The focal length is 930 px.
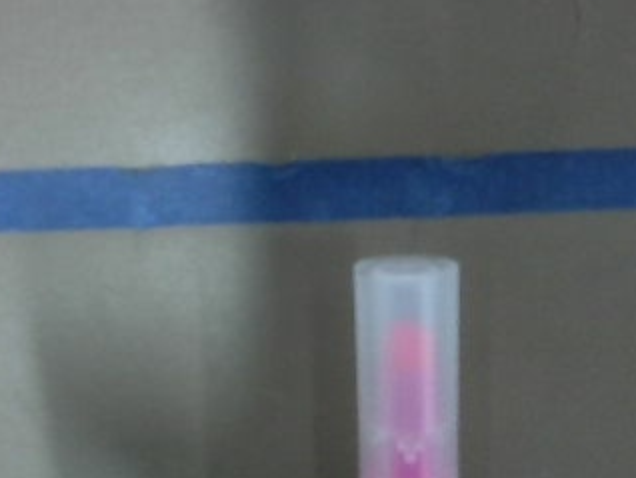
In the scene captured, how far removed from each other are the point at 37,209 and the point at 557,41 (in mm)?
87

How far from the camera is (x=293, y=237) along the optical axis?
15.3 centimetres

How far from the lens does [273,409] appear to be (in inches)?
6.21

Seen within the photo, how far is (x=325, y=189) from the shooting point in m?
0.151

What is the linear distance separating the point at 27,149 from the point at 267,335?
49mm

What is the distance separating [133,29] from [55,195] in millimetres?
29

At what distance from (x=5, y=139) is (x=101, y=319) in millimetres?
33

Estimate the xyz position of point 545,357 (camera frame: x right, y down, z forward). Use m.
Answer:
(0.039, 0.020, 0.157)

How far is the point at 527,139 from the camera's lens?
0.492 ft

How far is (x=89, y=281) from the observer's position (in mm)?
153

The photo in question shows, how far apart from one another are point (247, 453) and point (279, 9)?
0.243 ft

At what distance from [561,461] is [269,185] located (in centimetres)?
7.0

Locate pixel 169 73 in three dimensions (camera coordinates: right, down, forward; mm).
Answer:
(-23, -26, 148)

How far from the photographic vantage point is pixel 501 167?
15.1 cm

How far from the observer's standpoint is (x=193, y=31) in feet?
0.481

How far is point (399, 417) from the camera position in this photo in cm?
14.2

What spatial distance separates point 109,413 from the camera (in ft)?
0.516

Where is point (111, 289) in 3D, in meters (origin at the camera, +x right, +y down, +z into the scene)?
(-0.034, 0.008, 0.154)
